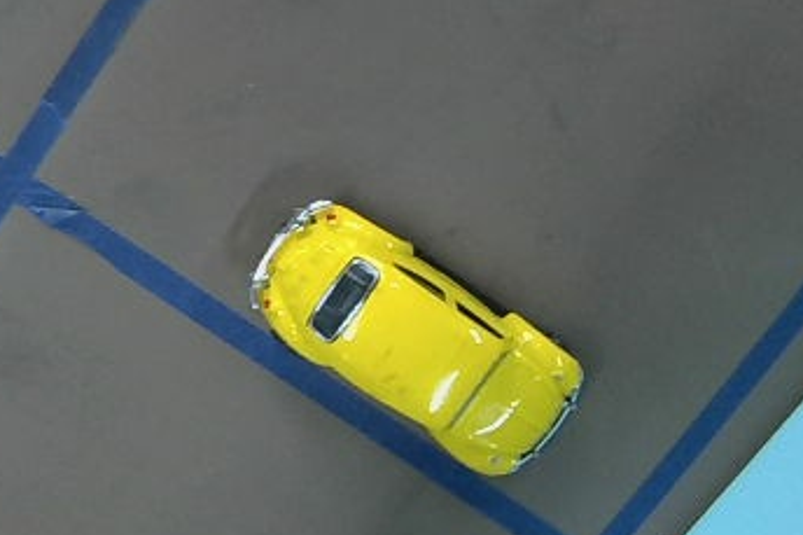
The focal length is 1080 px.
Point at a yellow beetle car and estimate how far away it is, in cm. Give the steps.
Location: (344, 288)
Edge pixels: (271, 242), (554, 432)
Span in pixels = √((554 − 271)² + (432 − 242)²) = 341 px
Real span ≈ 10.9 cm
Distance from the camera = focal length × real span / span in pixels = 1080 × 10.9 / 341 = 34.5 cm
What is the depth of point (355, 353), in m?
0.32
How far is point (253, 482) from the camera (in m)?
0.36
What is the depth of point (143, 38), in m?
0.33
